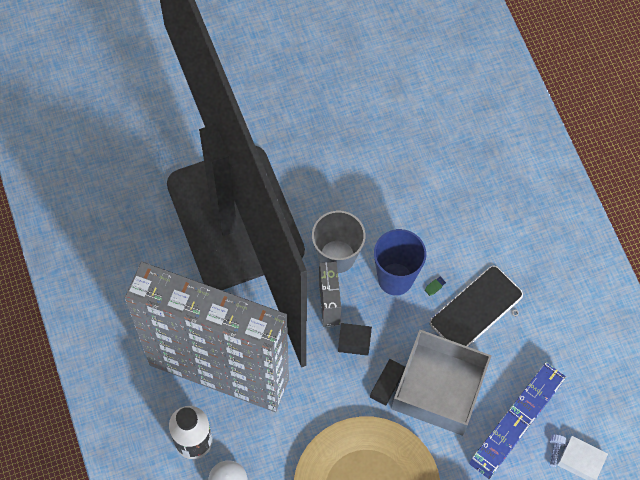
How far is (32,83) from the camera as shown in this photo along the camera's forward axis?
7.260ft

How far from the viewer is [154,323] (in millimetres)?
1805

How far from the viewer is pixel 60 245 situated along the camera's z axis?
6.896 ft

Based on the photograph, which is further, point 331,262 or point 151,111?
point 151,111

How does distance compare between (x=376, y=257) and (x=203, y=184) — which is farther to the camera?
(x=203, y=184)

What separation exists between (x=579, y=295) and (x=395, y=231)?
32.0 cm

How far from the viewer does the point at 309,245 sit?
210.7 centimetres

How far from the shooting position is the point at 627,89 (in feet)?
9.754

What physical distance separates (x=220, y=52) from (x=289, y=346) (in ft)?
1.752

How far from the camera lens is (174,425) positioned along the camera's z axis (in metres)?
1.883

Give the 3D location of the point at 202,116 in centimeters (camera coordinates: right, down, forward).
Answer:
(-18.0, -19.0, 203.3)

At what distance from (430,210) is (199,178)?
376mm

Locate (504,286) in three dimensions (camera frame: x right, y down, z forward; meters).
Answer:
(0.289, 0.073, 2.075)

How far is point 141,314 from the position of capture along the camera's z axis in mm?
1789

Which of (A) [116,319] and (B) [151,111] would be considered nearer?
(A) [116,319]

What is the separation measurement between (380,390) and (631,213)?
3.539 feet

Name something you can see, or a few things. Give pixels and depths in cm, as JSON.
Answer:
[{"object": "box", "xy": [210, 336], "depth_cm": 176.2}, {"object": "bin", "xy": [441, 382], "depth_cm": 202.0}]

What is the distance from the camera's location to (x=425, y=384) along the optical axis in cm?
201.8
